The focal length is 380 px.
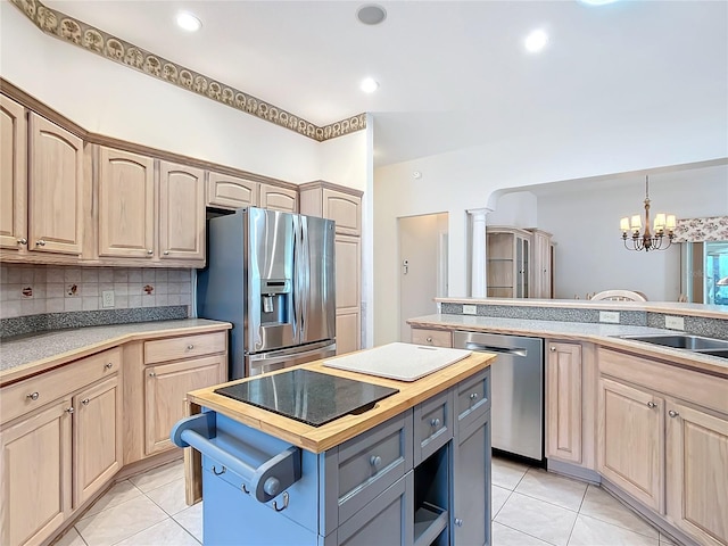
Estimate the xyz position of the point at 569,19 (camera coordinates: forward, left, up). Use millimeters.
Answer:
(2369, -1287, 1586)

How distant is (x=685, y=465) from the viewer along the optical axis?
1.70 m

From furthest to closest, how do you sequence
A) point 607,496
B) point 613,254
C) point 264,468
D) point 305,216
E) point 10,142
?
1. point 613,254
2. point 305,216
3. point 607,496
4. point 10,142
5. point 264,468

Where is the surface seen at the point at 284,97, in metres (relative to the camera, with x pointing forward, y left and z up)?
(3.49, 0.73, 1.62)

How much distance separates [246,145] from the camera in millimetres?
3521

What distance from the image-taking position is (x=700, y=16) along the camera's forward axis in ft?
7.70

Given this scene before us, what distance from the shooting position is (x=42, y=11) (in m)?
2.30

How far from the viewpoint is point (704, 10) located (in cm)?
229

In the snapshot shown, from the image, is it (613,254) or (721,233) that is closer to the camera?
(721,233)

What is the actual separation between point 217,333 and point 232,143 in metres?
1.77

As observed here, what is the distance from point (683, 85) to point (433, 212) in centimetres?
260

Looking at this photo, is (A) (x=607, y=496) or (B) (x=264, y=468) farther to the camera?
(A) (x=607, y=496)

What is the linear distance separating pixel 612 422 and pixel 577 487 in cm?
49

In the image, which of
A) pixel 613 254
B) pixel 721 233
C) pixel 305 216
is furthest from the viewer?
pixel 613 254

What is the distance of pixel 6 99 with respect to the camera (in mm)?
1694

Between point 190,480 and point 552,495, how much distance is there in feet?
6.66

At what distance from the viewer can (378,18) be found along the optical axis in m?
2.37

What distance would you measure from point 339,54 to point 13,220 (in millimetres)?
2230

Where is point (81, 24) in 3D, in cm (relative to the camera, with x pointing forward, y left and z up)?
(249, 186, 164)

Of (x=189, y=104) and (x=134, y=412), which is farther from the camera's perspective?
(x=189, y=104)

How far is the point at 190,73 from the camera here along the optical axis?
3068 mm

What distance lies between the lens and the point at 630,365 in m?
1.99

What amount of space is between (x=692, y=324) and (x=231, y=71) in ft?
12.0
